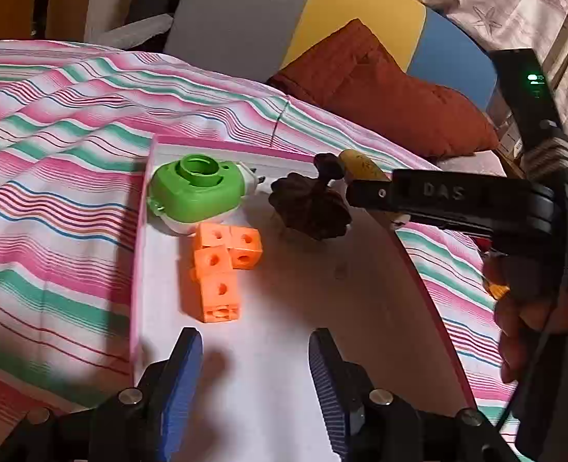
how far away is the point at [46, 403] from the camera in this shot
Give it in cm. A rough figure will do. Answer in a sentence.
Measured from the camera, the point at [46, 403] is 10cm away.

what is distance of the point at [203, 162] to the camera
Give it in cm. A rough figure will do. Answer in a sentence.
Measured from the camera, the point at [203, 162] is 21cm away.

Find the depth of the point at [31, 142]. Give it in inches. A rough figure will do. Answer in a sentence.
The distance from the camera to the point at [31, 142] is 8in.

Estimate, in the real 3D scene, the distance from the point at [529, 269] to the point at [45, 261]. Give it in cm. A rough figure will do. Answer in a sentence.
The straight-line distance between the point at [529, 269] and the point at [45, 261] is 26cm.

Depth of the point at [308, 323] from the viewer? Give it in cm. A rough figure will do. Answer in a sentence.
The estimated depth of the point at [308, 323] from the camera is 19cm.

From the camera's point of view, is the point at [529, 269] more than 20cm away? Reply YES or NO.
NO

